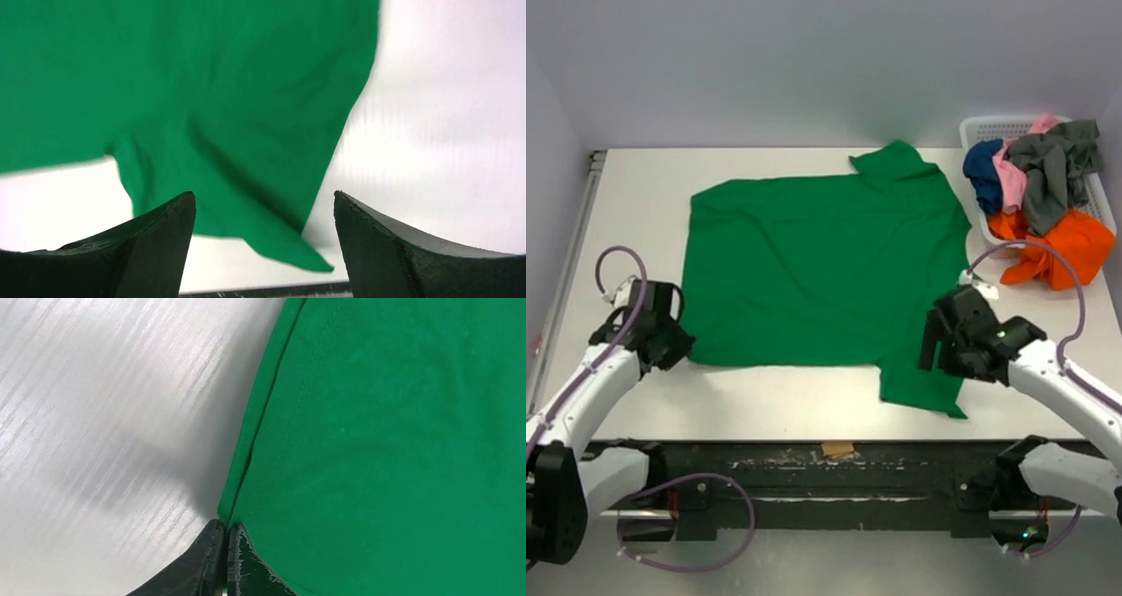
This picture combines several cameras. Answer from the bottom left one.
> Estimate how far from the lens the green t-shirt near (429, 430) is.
I'd say 184 millimetres.
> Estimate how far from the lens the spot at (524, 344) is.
I'd say 185 millimetres.
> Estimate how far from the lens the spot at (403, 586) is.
I'd say 204 millimetres.
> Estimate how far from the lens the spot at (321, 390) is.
I'd say 165 millimetres.
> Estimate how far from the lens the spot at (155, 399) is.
I'd say 155 millimetres.
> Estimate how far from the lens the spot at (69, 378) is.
I'd say 142 millimetres.
